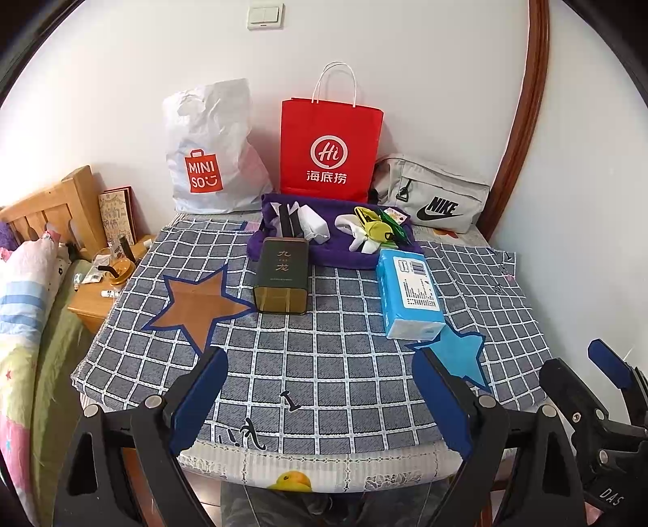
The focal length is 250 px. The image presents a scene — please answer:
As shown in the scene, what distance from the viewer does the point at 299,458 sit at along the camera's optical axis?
24.3cm

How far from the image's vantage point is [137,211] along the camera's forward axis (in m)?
0.711

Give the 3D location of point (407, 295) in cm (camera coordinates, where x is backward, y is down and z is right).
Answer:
(-36.8, 2.1, 13.4)

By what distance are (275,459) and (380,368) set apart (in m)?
0.191

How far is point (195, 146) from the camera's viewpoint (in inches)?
16.26

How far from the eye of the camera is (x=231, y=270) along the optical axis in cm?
44.1

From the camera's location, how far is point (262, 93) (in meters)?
0.498

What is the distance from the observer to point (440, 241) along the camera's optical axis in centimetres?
60.4

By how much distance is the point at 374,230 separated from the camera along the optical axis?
477mm

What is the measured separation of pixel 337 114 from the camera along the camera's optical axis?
0.459m

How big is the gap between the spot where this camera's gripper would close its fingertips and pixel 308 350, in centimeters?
23.0

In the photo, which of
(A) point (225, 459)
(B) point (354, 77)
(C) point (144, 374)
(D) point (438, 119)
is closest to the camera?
(A) point (225, 459)

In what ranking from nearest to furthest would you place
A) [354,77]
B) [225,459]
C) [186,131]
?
[225,459], [186,131], [354,77]

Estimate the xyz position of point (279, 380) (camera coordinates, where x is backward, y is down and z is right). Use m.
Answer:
(-0.312, 0.131, -0.055)

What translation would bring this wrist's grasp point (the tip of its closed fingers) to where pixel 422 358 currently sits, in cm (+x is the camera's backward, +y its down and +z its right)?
(2.7, 0.0, 4.7)

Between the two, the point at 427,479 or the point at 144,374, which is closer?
the point at 427,479

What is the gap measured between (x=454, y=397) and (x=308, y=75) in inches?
27.36

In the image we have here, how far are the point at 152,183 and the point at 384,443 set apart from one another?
0.922m

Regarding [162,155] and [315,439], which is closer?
[315,439]

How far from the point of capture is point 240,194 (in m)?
0.530

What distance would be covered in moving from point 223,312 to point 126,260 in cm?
35.5

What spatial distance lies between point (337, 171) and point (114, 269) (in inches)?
22.97

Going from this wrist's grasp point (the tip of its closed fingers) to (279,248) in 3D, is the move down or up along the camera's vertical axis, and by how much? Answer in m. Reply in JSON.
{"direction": "up", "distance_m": 0.089}

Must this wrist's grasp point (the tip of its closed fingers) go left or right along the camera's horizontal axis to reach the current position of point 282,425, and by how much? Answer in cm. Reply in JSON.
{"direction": "left", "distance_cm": 4.7}

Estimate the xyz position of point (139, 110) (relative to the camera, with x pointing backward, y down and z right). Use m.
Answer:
(-0.463, -0.516, -0.545)

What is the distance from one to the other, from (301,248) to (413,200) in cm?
36.3
